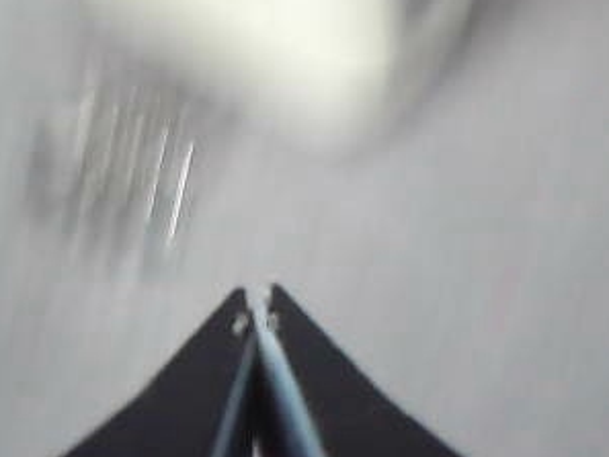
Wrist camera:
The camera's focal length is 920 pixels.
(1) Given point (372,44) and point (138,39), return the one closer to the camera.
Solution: Point (372,44)
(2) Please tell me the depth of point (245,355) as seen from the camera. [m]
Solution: 0.108 m
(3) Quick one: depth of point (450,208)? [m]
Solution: 0.514 m
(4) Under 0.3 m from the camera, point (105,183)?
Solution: No
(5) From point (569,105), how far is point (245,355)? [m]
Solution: 0.462 m
